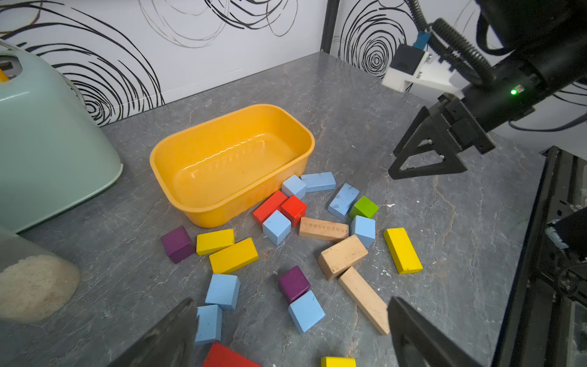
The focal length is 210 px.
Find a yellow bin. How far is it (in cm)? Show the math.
Position in the image: (221, 164)
Edge pixels: (211, 120), (261, 200)
Span in the image = √((261 − 211)² + (200 − 120)²) = 94 px
True span ≈ 16.6 cm
Distance from the camera = focal length × true span / span in the image = 210 × 16.6 / 94 = 37.1 cm
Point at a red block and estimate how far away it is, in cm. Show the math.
Position in the image: (272, 204)
Edge pixels: (255, 220), (283, 193)
Span in the image = √((283 − 255)² + (220 − 193)²) = 39 px
True span ≈ 6.1 cm
Distance from the camera = focal length × true span / span in the image = 210 × 6.1 / 39 = 32.8 cm
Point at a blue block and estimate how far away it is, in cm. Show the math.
Position in the image: (225, 284)
Edge pixels: (208, 288), (238, 294)
Span in the image = √((238 − 208)² + (294 − 288)²) = 31 px
True span ≈ 3.4 cm
Distance from the camera = focal length × true span / span in the image = 210 × 3.4 / 31 = 23.0 cm
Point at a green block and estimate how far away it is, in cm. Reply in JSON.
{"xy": [363, 208], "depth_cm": 31.6}
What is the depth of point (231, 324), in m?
0.242
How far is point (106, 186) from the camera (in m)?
0.321
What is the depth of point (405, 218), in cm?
35.2
